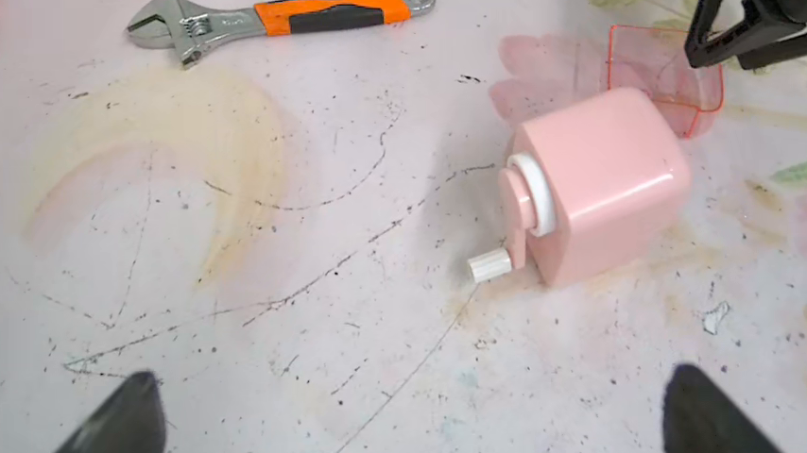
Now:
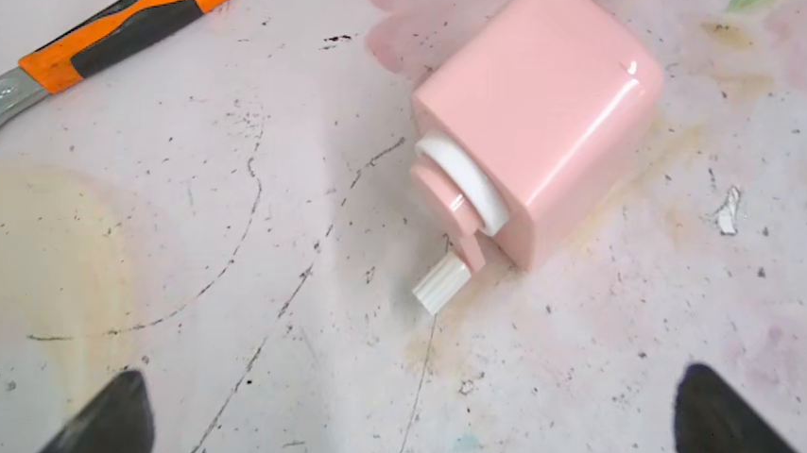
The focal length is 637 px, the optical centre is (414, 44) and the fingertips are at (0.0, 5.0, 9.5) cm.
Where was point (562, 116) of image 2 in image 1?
[612, 174]
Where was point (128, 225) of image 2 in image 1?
[289, 139]
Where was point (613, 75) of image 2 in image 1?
[657, 166]
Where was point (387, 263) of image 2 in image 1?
[454, 240]
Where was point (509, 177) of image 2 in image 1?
[565, 196]
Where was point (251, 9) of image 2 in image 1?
[417, 34]
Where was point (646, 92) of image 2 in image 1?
[678, 186]
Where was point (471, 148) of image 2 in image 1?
[545, 166]
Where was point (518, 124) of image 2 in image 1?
[582, 164]
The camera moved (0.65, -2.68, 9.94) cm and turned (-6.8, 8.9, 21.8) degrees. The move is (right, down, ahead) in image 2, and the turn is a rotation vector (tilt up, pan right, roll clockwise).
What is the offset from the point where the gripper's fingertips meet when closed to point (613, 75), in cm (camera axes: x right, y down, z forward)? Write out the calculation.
Match in image 1: (657, 166)
Lens distortion: small, but non-square pixels can throw off triangulation
Depth ≈ 18.7 cm
Right of the camera = (x - centre x) · depth / focal length = (613 - 414) · 18.7 / 637 = 5.8 cm
Down from the camera = (y - centre y) · depth / focal length = (75 - 44) · 18.7 / 637 = 0.9 cm
From the fingertips = (right, down, depth) - fingertips = (5.8, 0.9, 18.7) - (0.0, 5.0, 9.5) = (5.8, -4.1, 9.2) cm
Would the fingertips close on that exact spot? no
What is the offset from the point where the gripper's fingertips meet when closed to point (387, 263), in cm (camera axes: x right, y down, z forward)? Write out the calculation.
Match in image 1: (454, 240)
Lens distortion: small
Corrected for the turn = (454, 240) rotated by (6.8, -8.9, -21.8) degrees = (411, 151)
Disparity in y = 151 - 263 = -112 px
Pixels from centre = 151 - 44 = 107 px
Depth = (focal length · move down - pixels from centre · move ahead) / disparity = (637 · (-2.68) - 107 · 9.94) / (-112) = (-1707.16 - 1063.58) / (-112) = -2770.74 / (-112) = 24.7 cm
Right of the camera ≈ -1.0 cm
Down from the camera ≈ 8.0 cm
From the fingertips = (right, down, depth) - fingertips = (-1.0, 8.0, 24.7) - (0.0, 5.0, 9.5) = (-1.0, 3.0, 15.2) cm
Would the fingertips close on that exact spot? no
